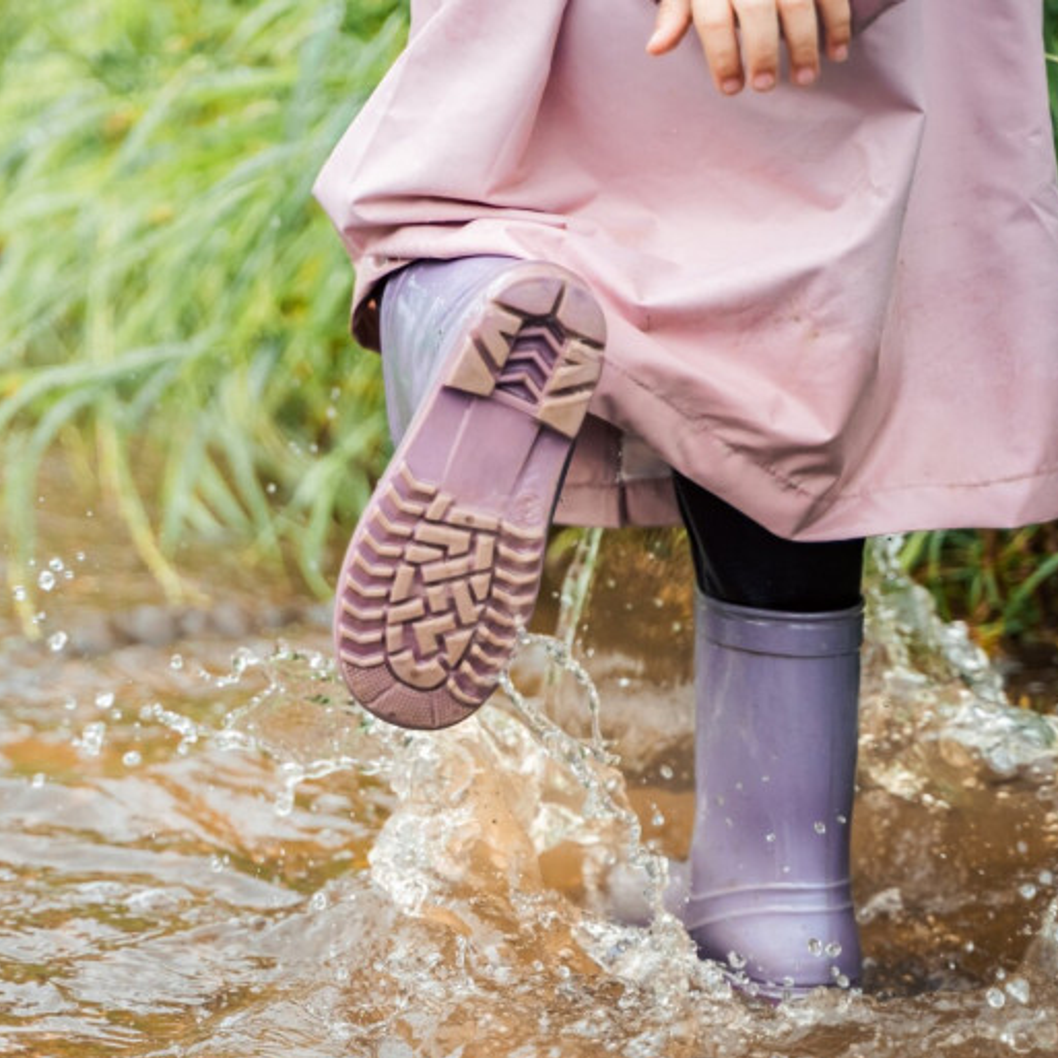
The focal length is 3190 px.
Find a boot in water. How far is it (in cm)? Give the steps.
Position in the image: (463, 481)
Edge pixels: (405, 724), (516, 262)
Size in the image = sqrt((516 - 405)^2 + (724 - 262)^2) = 475 px
Actual size ≈ 18.5 cm
Distance = focal length * actual size / size in the image = 3190 * 18.5 / 475 = 124.2 cm
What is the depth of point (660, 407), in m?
1.276
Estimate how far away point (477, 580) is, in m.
1.246
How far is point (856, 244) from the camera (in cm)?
126.6
